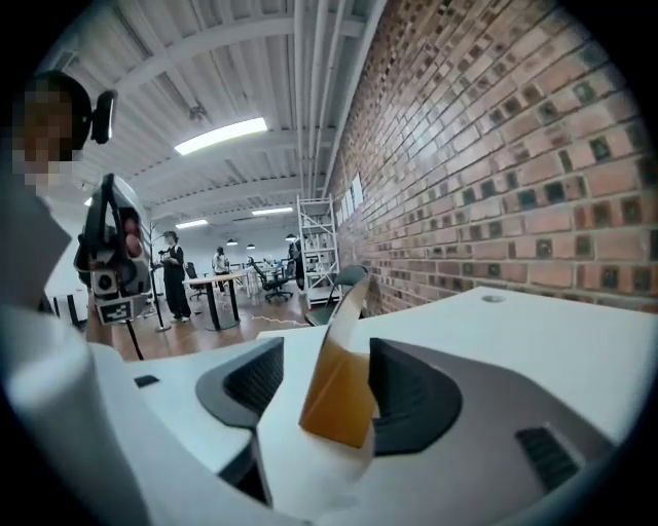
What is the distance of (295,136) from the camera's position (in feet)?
6.491

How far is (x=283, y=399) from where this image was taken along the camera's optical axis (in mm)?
139

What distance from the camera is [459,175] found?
0.395 m

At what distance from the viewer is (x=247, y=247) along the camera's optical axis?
409.3cm

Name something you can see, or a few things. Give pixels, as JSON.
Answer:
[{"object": "white table", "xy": [534, 349]}, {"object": "card stand", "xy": [340, 397]}]

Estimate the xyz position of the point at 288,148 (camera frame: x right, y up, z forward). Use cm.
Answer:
(-62.6, 175.5, 207.7)

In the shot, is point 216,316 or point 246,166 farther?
point 246,166

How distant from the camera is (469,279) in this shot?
16.44 inches

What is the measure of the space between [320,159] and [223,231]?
131.53 inches

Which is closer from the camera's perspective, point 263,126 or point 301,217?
point 263,126

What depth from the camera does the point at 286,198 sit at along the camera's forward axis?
3832 mm

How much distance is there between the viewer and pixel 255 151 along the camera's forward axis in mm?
1987

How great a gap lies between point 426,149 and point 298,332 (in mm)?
803

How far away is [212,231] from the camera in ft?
12.801

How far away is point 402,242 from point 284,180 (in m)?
3.420

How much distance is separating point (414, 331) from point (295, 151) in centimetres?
319.4

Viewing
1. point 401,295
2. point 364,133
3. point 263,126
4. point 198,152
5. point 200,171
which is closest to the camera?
point 401,295

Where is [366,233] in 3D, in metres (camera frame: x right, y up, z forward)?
(0.332, 0.234, 1.318)
